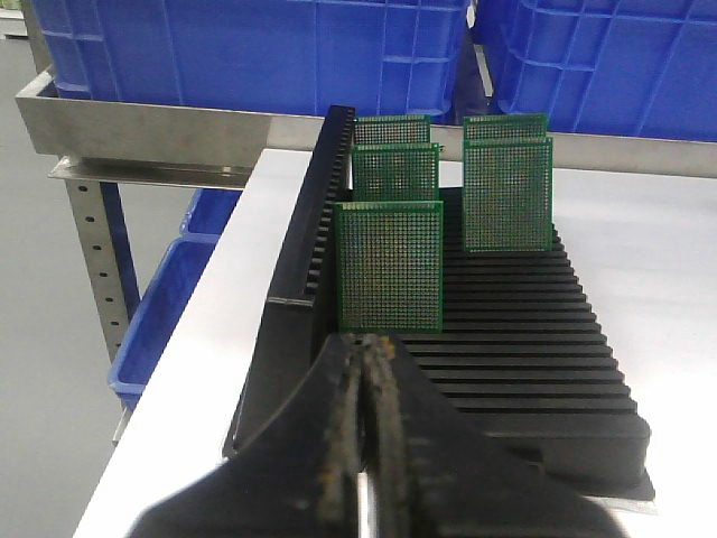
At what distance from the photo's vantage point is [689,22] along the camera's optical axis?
491 millimetres

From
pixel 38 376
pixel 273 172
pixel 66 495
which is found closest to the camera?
pixel 273 172

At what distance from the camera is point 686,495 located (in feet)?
0.87

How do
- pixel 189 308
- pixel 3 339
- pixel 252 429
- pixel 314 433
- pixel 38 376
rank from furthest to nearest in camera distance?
pixel 3 339, pixel 38 376, pixel 189 308, pixel 252 429, pixel 314 433

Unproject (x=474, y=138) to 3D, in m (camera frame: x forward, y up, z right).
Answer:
(0.406, 0.078, 0.085)

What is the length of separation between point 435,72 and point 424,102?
3.3cm

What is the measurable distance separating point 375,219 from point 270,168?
0.26 meters

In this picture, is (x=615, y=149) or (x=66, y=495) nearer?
(x=615, y=149)

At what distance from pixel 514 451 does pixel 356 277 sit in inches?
4.70

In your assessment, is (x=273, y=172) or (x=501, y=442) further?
(x=273, y=172)

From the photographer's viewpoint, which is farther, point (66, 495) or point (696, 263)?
point (66, 495)

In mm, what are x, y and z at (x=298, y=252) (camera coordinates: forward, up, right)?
(255, -4, -28)

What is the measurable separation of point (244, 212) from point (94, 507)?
260mm

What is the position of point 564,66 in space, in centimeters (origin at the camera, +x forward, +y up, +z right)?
(52.3, 16.8, 19.4)

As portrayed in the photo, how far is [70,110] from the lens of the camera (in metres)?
0.57

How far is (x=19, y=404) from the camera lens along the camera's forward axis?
1.20 meters

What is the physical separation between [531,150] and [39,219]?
183.9 cm

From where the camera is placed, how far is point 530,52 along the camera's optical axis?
0.52 m

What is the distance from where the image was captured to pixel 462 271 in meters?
0.36

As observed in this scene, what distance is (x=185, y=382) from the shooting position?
30.7 cm

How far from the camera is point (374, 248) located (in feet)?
1.01

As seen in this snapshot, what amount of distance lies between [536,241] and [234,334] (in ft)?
0.69

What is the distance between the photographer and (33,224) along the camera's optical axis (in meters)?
1.78
